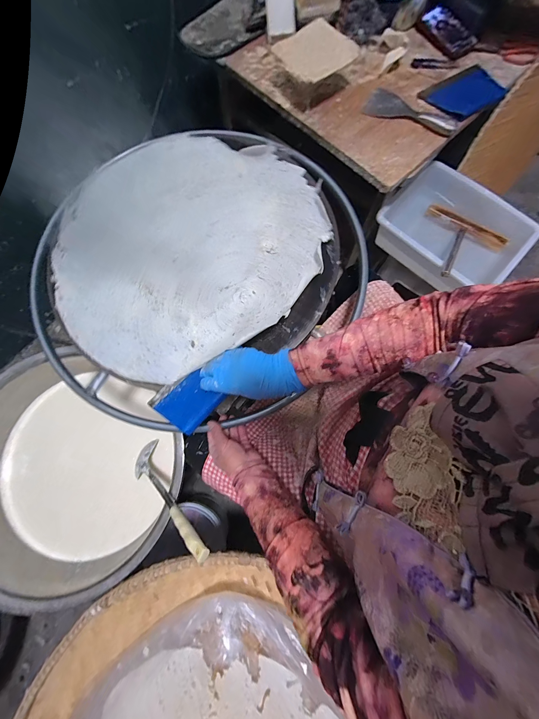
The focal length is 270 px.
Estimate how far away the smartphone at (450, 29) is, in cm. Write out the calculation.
Edges: (425, 12), (468, 53)
Real size across the line of sight ≈ 15.9 cm
Apparent size = √((468 − 425)² + (53 − 12)²) = 59 px
Distance from the camera = focal length × real size ÷ apparent size = 270 × 15.9 ÷ 59 = 72.8 cm
